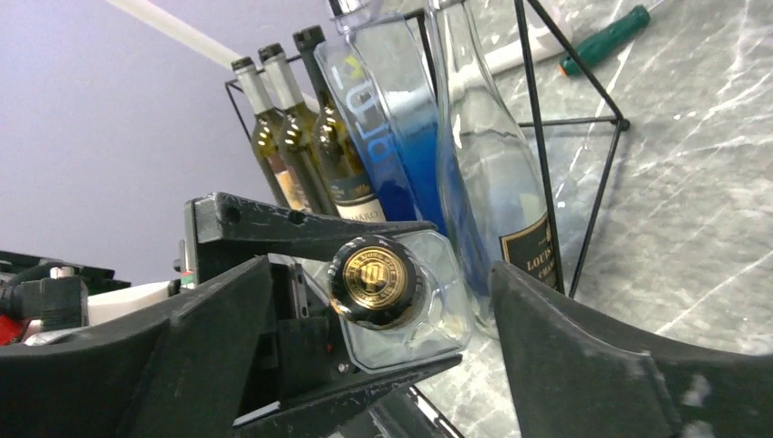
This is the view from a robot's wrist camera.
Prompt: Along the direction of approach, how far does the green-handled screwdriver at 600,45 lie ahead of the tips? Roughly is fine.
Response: Roughly 30 cm.

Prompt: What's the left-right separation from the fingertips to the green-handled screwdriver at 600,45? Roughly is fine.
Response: Roughly 21 cm right for the green-handled screwdriver at 600,45.

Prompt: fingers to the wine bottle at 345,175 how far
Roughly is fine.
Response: Estimated at 28 cm.

